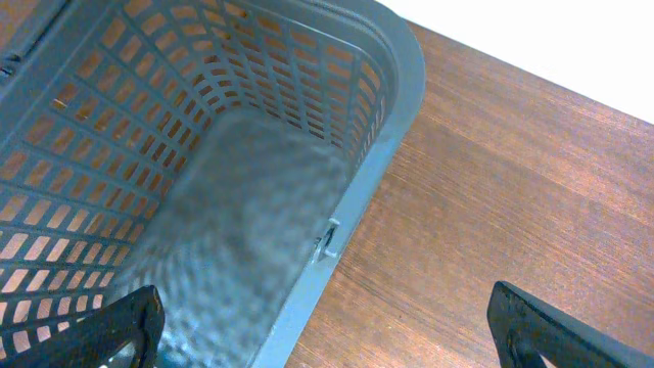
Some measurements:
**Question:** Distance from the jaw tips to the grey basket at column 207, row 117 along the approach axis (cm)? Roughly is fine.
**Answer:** 40 centimeters or so.

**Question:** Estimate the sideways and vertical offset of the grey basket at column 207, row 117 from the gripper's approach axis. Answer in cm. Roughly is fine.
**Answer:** You'd move 18 centimeters left and 5 centimeters down.

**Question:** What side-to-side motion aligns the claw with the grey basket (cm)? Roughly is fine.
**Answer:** Estimate: 18 centimeters left.

